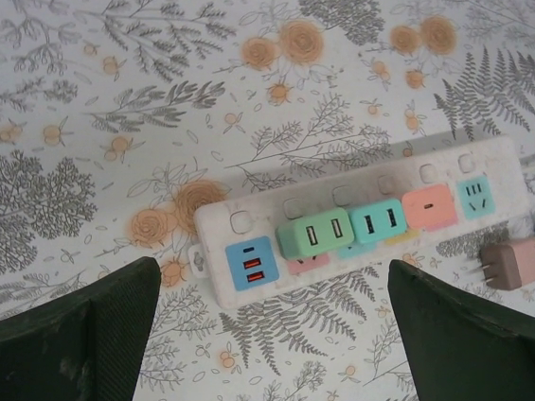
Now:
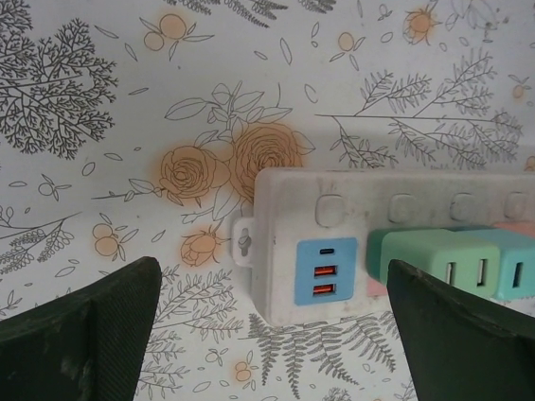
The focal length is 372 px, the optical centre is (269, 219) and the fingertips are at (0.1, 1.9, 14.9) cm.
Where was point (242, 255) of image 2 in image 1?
[199, 270]
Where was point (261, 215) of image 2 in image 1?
[201, 239]
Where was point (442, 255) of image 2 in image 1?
[300, 223]
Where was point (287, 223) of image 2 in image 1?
[213, 237]
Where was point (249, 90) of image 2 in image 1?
[175, 165]
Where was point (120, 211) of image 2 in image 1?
[112, 261]
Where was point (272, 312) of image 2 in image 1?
[221, 299]
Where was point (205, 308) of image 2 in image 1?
[186, 315]
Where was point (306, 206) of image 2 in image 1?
[223, 223]
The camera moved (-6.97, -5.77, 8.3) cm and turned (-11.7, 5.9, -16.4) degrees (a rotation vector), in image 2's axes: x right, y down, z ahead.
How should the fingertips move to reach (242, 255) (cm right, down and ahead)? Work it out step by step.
Same point in image 1: (199, 270)
Lens distortion: small
Without the rotation = (199, 270) rotated by (11.7, -5.9, 16.4) degrees = (158, 167)
Parallax in y = 167 − 255 = -88 px
Pixels from centre = 167 − 219 = -52 px
Depth = (focal length × move down − pixels from centre × move ahead) ÷ parallax = (372 × (-5.77) − (-52) × 8.3) ÷ (-88) = (-2146.44 − (-431.6)) ÷ (-88) = -1714.84 ÷ (-88) = 19.5 cm
Right of the camera = (x − centre x) × depth ÷ focal length = (242 − 269) × 19.5 ÷ 372 = -1.4 cm
Down from the camera = (y − centre y) × depth ÷ focal length = (255 − 219) × 19.5 ÷ 372 = 1.9 cm
Offset = (right, down, depth) − fingertips = (-1.4, 1.9, 19.5) − (0.1, 1.9, 14.9) = (-1.5, 0.0, 4.6) cm
Between the fingers? no
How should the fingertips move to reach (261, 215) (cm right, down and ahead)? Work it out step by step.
Same point in image 1: (201, 239)
Lens distortion: small
Without the rotation = (201, 239) rotated by (11.7, -5.9, 16.4) degrees = (168, 136)
Parallax in x = 168 − 261 = -93 px
Pixels from centre = 168 − 269 = -101 px
Depth = (focal length × move right − pixels from centre × move ahead) ÷ parallax = (372 × (-6.97) − (-101) × 8.3) ÷ (-93) = (-2592.84 − (-838.3)) ÷ (-93) = -1754.54 ÷ (-93) = 18.9 cm
Right of the camera = (x − centre x) × depth ÷ focal length = (261 − 269) × 18.9 ÷ 372 = -0.4 cm
Down from the camera = (y − centre y) × depth ÷ focal length = (215 − 219) × 18.9 ÷ 372 = -0.2 cm
Offset = (right, down, depth) − fingertips = (-0.4, -0.2, 18.9) − (0.1, 1.9, 14.9) = (-0.5, -2.1, 4.0) cm
Between the fingers? no
